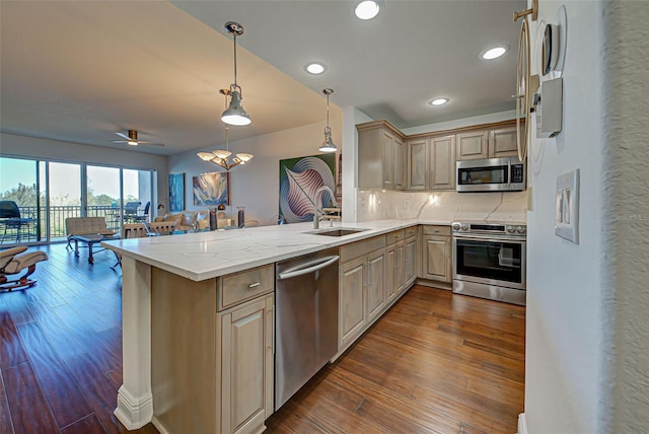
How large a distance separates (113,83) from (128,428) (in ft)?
13.0

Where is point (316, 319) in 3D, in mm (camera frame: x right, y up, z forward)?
(-47, -639, 1606)

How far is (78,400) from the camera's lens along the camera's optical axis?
1.53 metres

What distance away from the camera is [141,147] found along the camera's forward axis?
764cm

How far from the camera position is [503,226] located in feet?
9.53

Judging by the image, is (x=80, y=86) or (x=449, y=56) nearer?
(x=449, y=56)

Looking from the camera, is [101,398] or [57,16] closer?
[101,398]

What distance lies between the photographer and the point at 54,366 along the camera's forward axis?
5.98ft

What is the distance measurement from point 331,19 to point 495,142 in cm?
266

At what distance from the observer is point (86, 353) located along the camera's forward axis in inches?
78.2

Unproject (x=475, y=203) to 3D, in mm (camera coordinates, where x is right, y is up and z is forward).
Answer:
(2190, 199, 3764)

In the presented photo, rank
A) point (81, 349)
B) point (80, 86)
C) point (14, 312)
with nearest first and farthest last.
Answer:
1. point (81, 349)
2. point (14, 312)
3. point (80, 86)

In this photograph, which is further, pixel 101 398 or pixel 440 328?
pixel 440 328

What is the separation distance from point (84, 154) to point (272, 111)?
6147 mm

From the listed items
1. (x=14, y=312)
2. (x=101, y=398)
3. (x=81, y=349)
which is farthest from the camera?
(x=14, y=312)

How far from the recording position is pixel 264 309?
1264mm

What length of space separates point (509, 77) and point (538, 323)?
9.00 feet

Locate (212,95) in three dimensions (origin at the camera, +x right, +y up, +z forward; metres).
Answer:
(-1.63, 1.77, 3.78)

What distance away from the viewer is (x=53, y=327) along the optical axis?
93.5 inches

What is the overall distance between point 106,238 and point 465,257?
7.40m

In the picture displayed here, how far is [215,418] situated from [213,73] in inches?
133

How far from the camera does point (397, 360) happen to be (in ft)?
6.25

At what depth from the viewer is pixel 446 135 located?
364 centimetres
